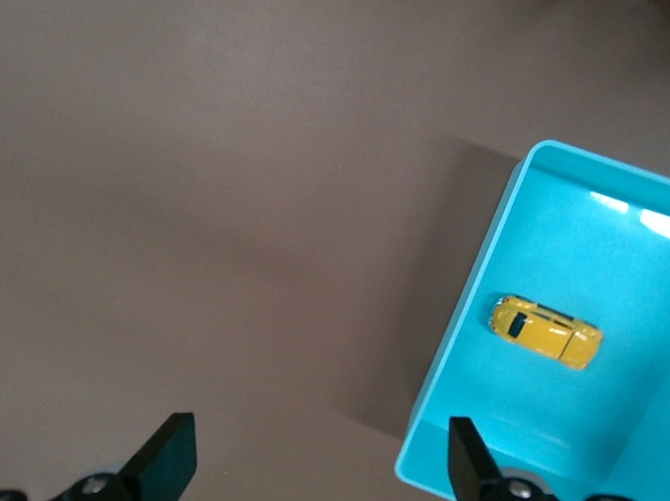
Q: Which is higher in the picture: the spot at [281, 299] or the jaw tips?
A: the spot at [281, 299]
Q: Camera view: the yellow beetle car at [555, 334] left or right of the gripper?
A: right
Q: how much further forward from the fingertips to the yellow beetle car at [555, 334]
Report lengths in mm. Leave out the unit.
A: 245
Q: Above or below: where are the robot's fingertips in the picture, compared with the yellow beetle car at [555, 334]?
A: below
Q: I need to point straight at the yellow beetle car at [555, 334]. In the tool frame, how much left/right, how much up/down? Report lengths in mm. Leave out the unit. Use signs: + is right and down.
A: (207, 32)
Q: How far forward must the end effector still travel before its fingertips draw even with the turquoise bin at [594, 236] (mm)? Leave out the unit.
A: 260
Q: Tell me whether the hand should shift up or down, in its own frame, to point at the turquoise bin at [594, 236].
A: up
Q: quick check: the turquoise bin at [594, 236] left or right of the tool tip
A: right
